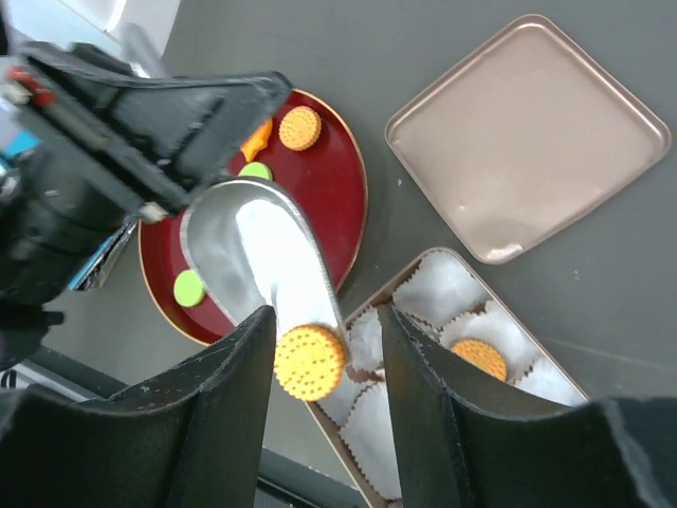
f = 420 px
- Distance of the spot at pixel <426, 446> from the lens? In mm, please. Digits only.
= 79
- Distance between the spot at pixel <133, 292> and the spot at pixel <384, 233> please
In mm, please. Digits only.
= 344
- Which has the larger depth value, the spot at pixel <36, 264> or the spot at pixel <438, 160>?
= spot at pixel <438, 160>
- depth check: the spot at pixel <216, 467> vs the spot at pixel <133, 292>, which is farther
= spot at pixel <133, 292>
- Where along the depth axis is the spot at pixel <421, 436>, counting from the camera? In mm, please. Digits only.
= 83
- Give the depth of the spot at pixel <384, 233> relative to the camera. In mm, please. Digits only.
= 421
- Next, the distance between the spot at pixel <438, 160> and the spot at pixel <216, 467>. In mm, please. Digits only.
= 383
